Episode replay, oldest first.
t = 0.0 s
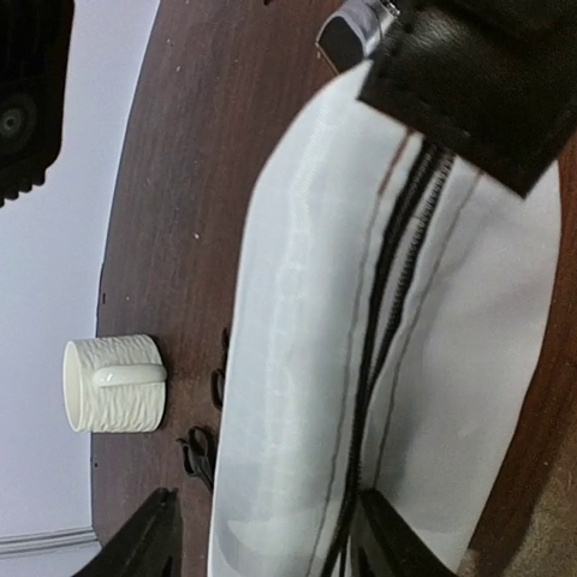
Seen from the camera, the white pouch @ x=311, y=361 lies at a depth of 72 millimeters.
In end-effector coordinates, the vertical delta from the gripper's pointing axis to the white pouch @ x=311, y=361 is 47 millimeters up.
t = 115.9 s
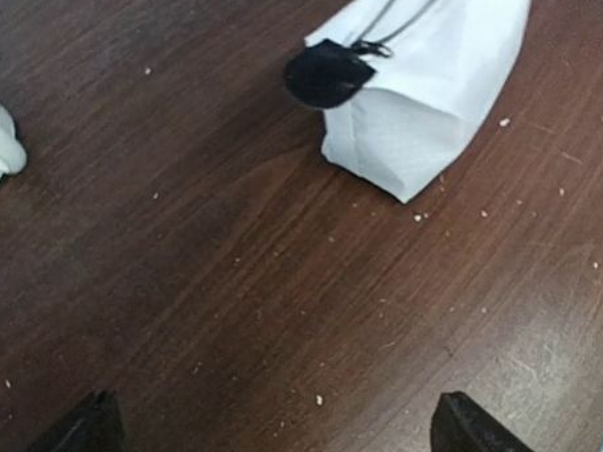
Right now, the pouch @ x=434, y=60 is 181 millimeters from the gripper tips.
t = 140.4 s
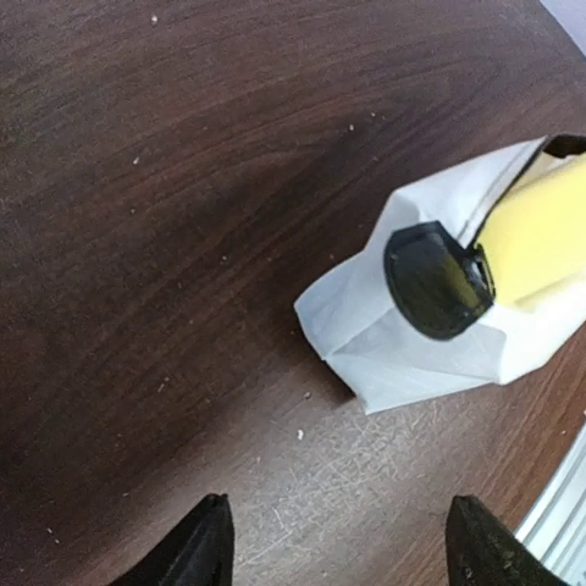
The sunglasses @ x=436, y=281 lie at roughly 106 millimeters from the camera.
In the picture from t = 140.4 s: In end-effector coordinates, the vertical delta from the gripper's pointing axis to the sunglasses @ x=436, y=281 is 49 millimeters up.
